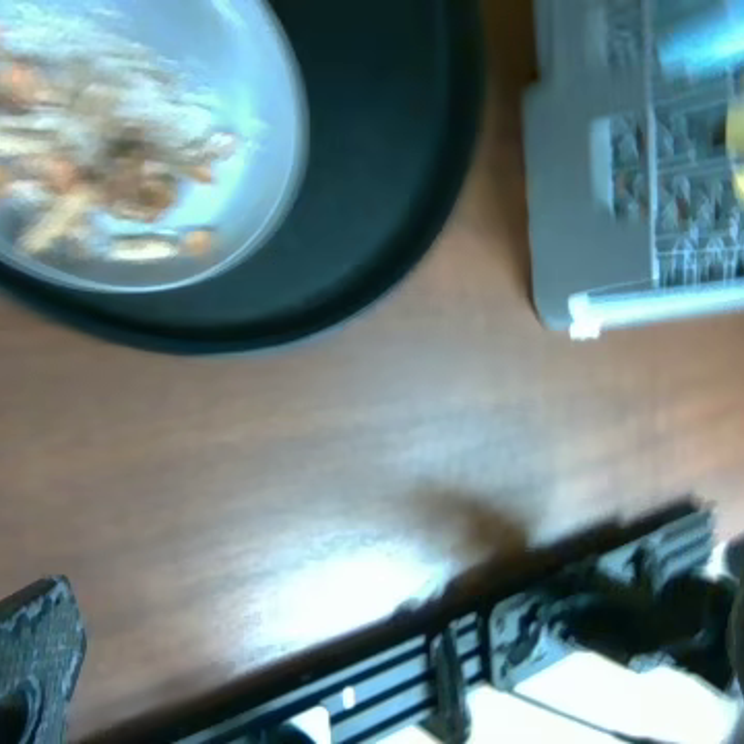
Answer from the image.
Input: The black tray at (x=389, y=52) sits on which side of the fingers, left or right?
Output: Left.
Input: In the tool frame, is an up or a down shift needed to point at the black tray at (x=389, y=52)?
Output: Up.
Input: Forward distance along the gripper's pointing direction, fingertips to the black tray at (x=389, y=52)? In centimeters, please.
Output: About 40.0 centimeters.
